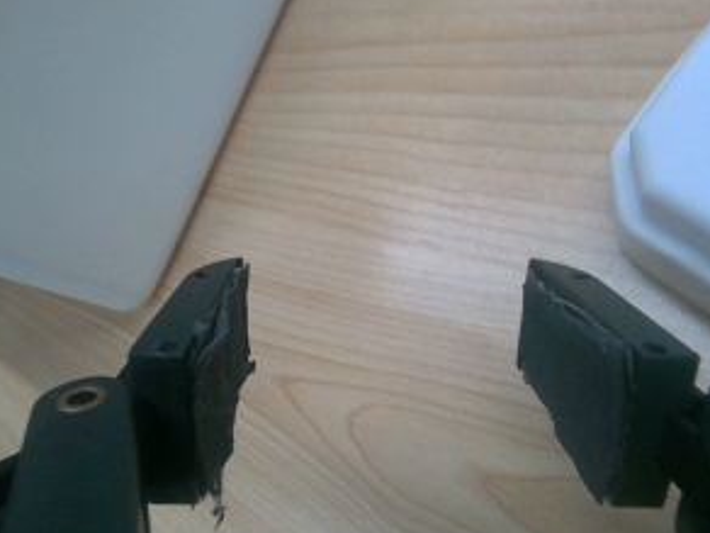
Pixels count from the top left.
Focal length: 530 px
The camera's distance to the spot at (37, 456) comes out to 5.7 cm.
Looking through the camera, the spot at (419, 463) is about 14.6 cm away.
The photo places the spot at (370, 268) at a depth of 17.6 cm.
